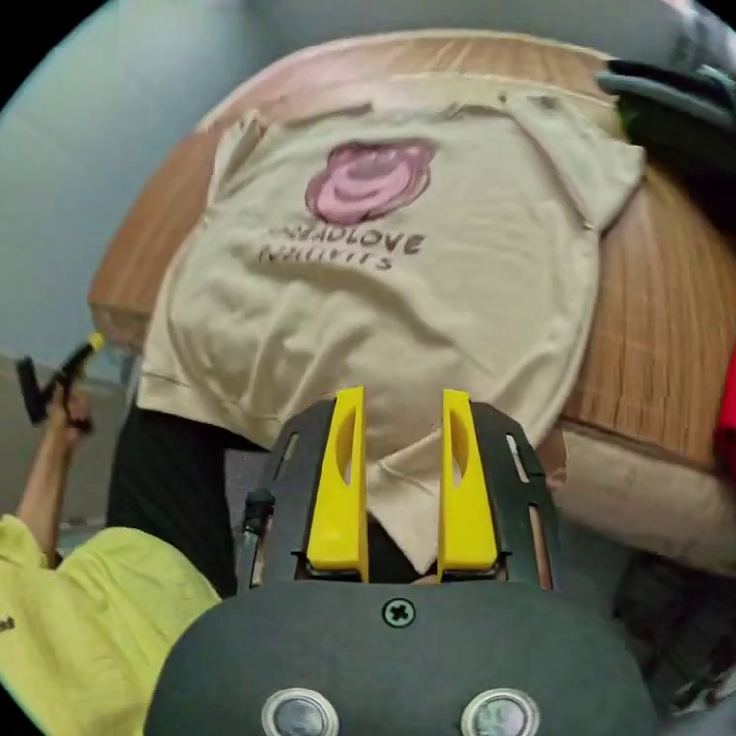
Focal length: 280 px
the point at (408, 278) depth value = 10.7 in
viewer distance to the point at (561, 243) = 9.1 in
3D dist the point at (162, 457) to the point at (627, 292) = 22.8 in
